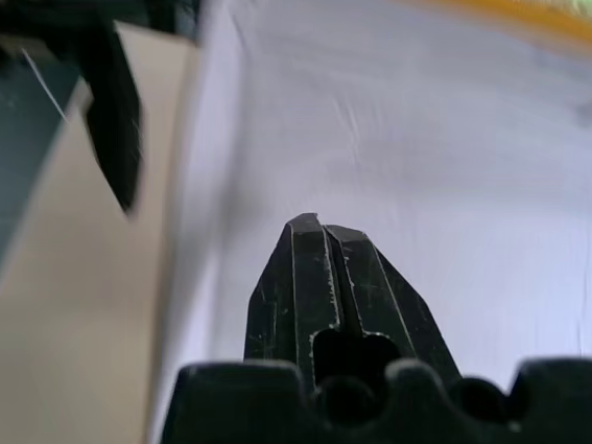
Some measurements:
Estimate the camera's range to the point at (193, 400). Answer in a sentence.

From where the picture was taken, the point at (193, 400) is about 5.3 centimeters away.

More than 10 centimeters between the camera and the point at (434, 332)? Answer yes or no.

no

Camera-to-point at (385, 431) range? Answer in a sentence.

The camera is separated from the point at (385, 431) by 5.0 centimeters.

